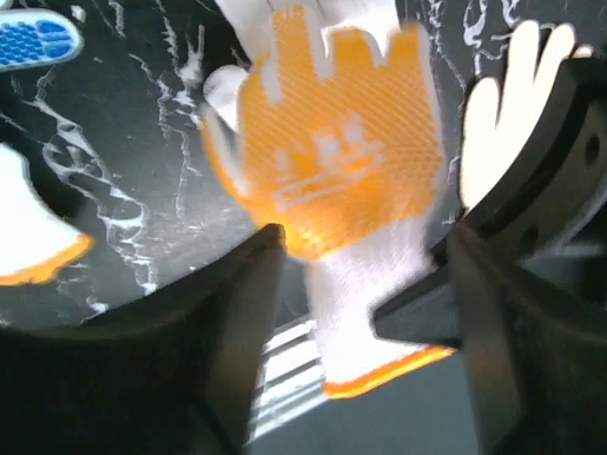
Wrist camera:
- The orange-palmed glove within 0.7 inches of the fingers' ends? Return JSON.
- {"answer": false}
